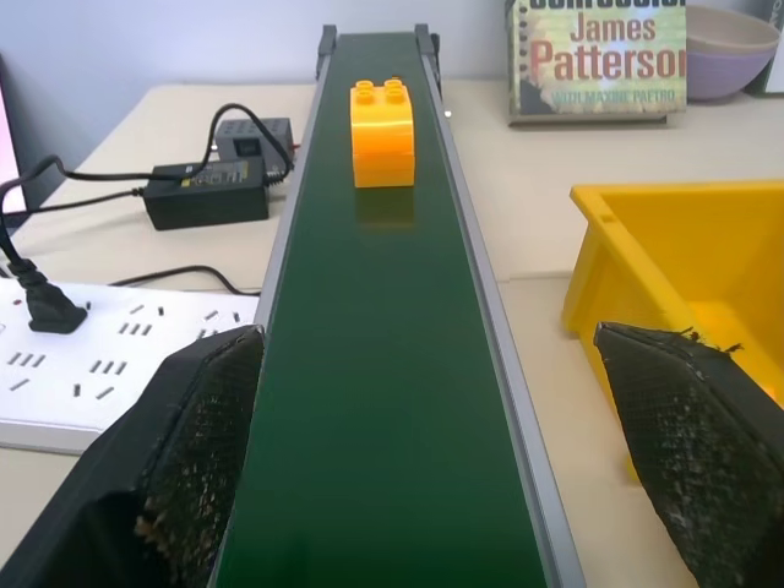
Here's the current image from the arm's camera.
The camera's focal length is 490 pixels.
The power strip at (66,385) — depth? Tell me briefly.

About 8.8 inches from the camera.

width of the yellow-orange studded block at (382,115)? Tell me briefly.

Looks like 1.2 inches.

How far does the yellow-orange studded block at (382,115) extend at its longest? Answer in a sentence.

It comes to about 2.2 inches.

